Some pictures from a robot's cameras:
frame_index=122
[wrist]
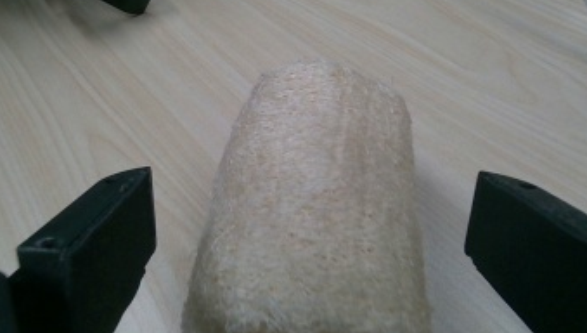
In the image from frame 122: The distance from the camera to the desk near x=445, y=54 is 19.5 centimetres.
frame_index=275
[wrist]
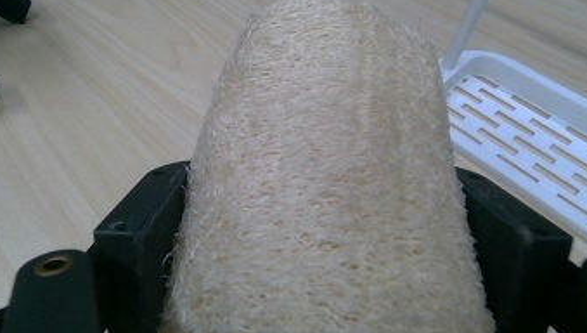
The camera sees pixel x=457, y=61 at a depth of 21.7 centimetres.
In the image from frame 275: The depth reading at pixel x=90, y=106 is 21.5 centimetres.
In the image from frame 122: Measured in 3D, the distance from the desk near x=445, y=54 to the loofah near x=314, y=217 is 14.6 centimetres.
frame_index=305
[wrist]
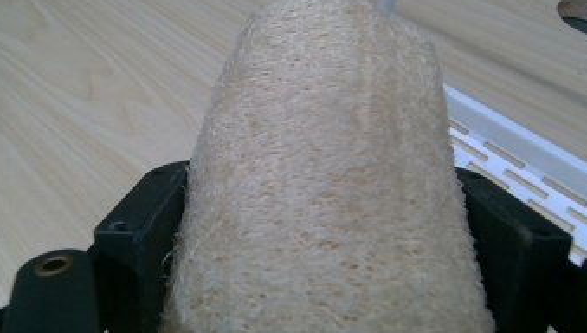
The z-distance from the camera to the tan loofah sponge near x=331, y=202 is 6.5 centimetres.
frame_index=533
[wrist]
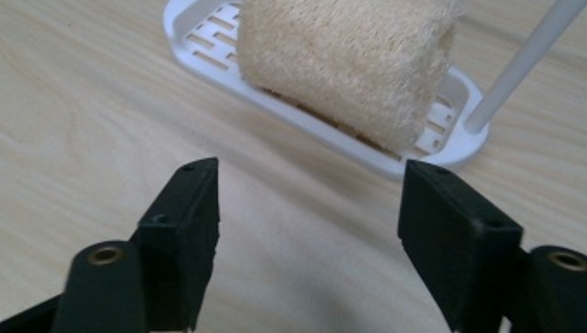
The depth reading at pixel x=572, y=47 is 21.5 centimetres.
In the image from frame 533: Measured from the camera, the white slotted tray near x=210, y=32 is 20.0 centimetres away.
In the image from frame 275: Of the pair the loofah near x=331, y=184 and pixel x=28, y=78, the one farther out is pixel x=28, y=78.
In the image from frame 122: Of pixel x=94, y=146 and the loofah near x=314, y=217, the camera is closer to the loofah near x=314, y=217.
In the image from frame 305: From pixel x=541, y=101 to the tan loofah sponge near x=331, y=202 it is 21.5 centimetres.
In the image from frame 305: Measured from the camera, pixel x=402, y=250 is 6.2 centimetres away.
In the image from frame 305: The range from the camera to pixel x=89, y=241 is 17.2 centimetres.
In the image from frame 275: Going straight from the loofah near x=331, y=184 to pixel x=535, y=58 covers 23.9 centimetres.
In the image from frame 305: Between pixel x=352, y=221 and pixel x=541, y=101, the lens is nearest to pixel x=352, y=221.
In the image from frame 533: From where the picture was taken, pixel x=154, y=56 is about 19.0 centimetres away.
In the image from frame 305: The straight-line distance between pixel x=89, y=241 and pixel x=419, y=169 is 15.9 centimetres.
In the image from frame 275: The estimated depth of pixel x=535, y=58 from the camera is 24.2 centimetres.
